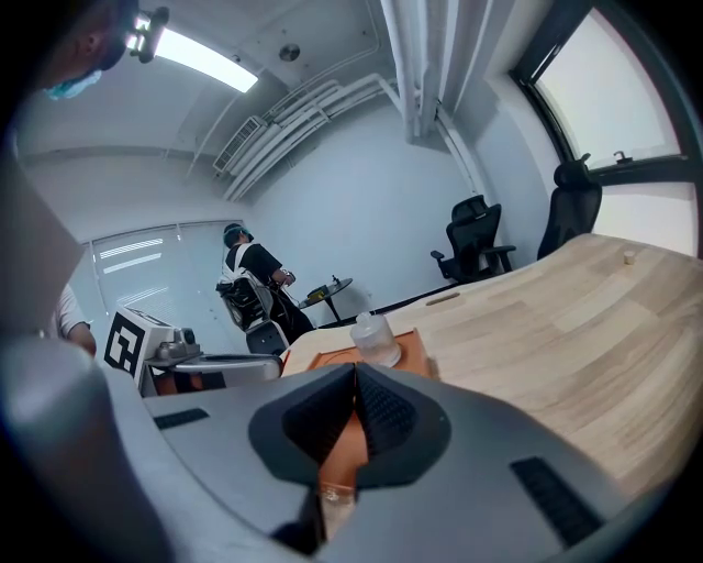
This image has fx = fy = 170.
**Find the depth of pixel [488, 175]. Report lengths in metres.**
Roughly 1.21 meters.

**Find the depth of pixel [374, 326]. Report lengths in metres.**
Roughly 0.26 meters.

**Find the depth of pixel [410, 348]. Report lengths in metres.**
Roughly 0.27 meters.

**Find the depth of pixel [286, 166]. Report lengths in metres.**
Roughly 2.18 meters.

**Find the depth of pixel [293, 176]. Report lengths in metres.**
Roughly 2.18 meters.

**Find the depth of pixel [330, 337]. Report lengths in metres.**
Roughly 0.67 meters.

